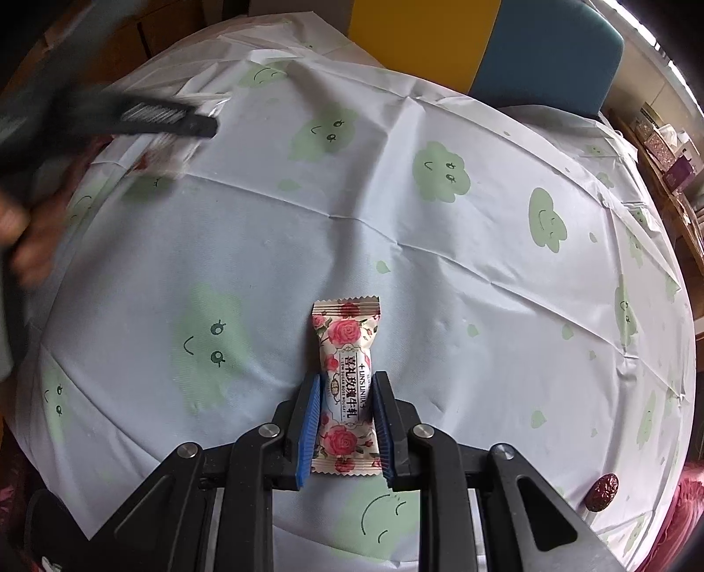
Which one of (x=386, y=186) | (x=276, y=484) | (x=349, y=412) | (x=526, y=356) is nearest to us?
(x=276, y=484)

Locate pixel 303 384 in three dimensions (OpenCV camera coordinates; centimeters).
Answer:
(-1.7, 3.1, 10.4)

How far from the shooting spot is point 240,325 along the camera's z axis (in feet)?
0.42

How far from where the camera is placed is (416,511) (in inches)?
4.07

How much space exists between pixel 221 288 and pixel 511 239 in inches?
7.21

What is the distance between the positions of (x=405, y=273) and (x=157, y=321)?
0.457 ft

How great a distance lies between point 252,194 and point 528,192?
0.21 meters

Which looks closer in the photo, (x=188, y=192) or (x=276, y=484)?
(x=276, y=484)

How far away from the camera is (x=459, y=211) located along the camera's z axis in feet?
0.52

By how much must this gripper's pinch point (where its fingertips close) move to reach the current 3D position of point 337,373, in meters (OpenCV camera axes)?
(-0.004, -0.009, -0.019)

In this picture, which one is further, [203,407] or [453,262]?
[453,262]

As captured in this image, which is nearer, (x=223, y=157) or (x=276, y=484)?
(x=276, y=484)

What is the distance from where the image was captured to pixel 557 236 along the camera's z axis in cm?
16.1

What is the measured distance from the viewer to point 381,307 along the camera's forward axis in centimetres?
13.5

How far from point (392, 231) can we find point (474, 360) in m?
0.08

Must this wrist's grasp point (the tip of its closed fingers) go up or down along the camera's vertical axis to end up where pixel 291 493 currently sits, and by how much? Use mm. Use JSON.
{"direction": "down", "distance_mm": 51}

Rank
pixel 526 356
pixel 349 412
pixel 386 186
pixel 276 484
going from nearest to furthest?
1. pixel 276 484
2. pixel 349 412
3. pixel 526 356
4. pixel 386 186

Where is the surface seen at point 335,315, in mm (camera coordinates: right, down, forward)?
(-5, 4, 126)

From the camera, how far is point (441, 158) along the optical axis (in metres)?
0.17

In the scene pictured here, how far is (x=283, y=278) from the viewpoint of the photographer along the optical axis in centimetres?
13.6

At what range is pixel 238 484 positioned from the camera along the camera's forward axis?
5.4 cm

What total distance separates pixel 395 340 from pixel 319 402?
1.90 inches

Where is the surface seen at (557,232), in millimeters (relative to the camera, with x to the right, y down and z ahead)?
(170, -60, 162)

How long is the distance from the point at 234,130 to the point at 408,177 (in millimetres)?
141

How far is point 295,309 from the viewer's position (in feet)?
0.43

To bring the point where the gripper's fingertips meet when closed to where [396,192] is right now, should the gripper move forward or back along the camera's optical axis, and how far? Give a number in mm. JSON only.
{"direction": "forward", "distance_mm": 28}

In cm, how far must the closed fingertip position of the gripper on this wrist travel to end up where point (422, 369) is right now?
3.7
